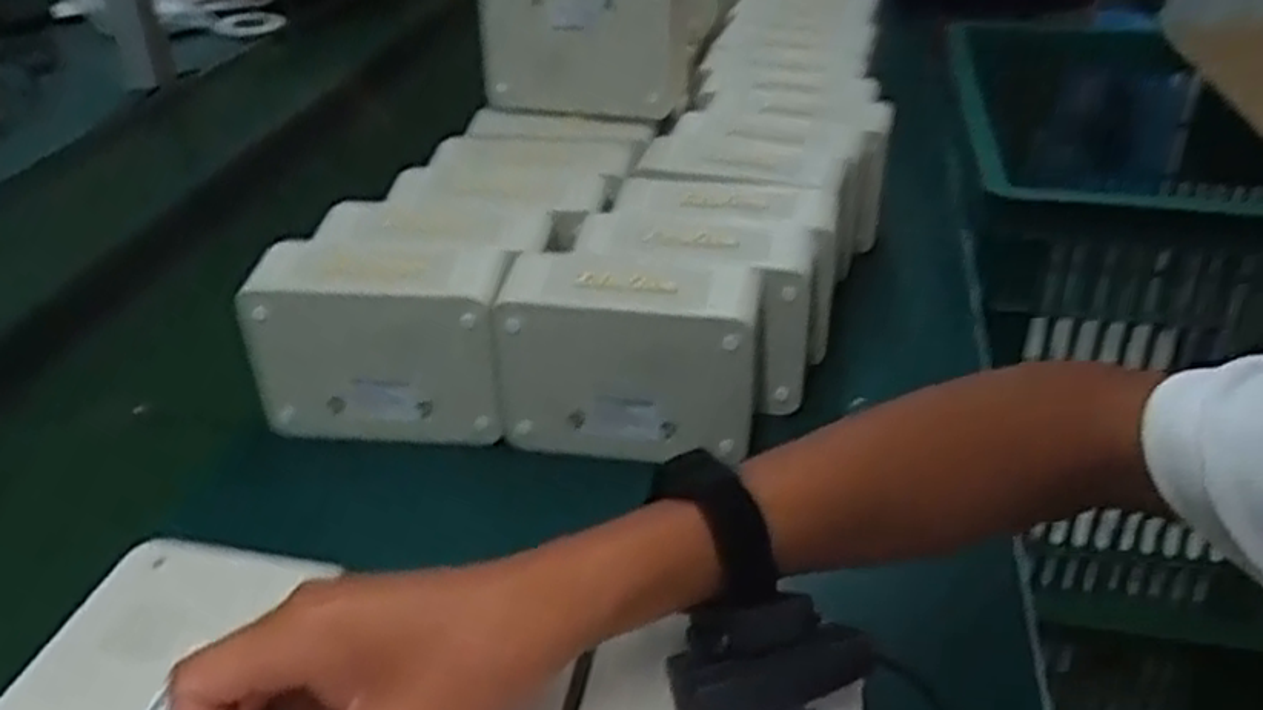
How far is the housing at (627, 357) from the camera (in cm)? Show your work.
Edges: (495, 357), (756, 357)
Actual span ~ 15.0 cm
Span in the image = 756 - 495 = 261 px
Focal length ~ 1020 px
Distance = focal length * actual span / span in the image = 1020 * 15.0 / 261 = 58.6 cm
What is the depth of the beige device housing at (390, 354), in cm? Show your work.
Edges: (242, 341), (491, 341)
Actual span ~ 14.6 cm
Span in the image = 491 - 242 = 249 px
Distance = focal length * actual span / span in the image = 1020 * 14.6 / 249 = 59.8 cm
